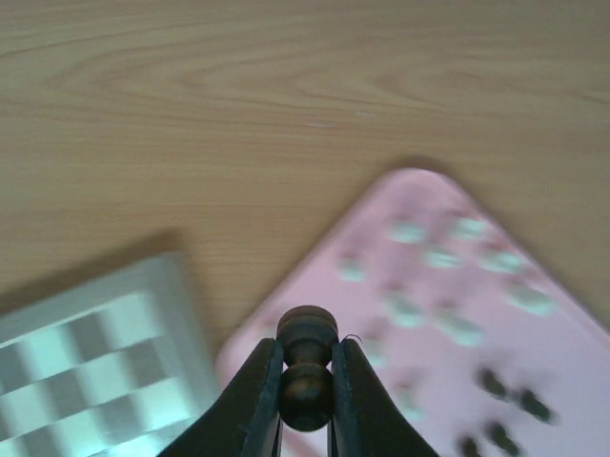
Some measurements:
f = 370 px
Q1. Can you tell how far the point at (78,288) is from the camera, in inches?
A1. About 10.1 inches

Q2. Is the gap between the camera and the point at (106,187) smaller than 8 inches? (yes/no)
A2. No

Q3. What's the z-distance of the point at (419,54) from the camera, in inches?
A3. About 10.7 inches

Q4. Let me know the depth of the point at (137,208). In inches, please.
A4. About 10.9 inches

